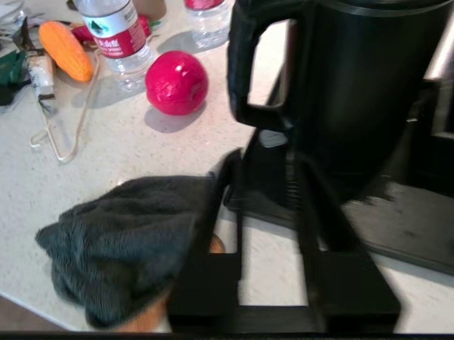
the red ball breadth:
3.0 inches
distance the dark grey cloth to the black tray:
11.5 inches
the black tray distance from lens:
11.6 inches
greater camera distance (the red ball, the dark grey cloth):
the red ball
